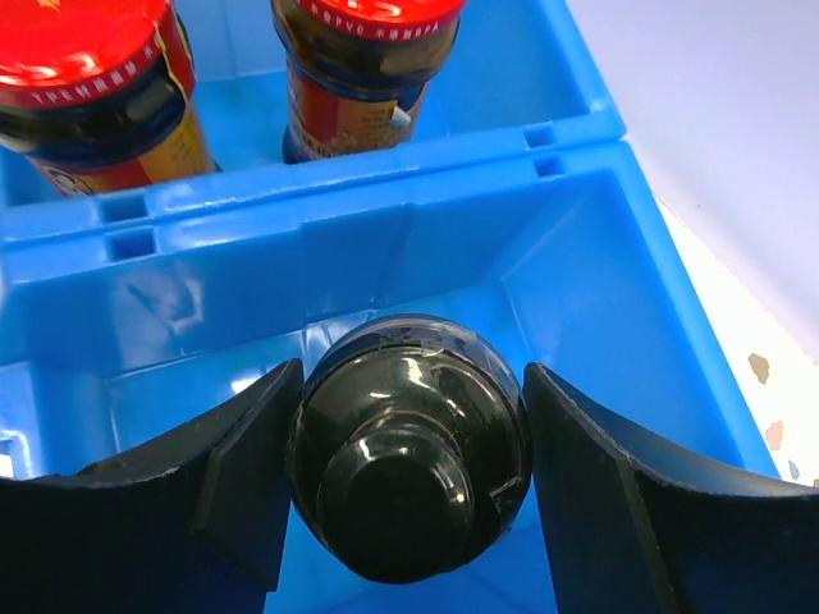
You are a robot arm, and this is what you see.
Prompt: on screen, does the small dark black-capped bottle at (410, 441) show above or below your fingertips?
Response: The small dark black-capped bottle at (410, 441) appears below the fingertips in the photo.

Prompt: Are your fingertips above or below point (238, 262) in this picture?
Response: In the picture, the fingertips are below point (238, 262).

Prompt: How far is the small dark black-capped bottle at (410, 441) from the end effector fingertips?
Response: It's 2.3 in.

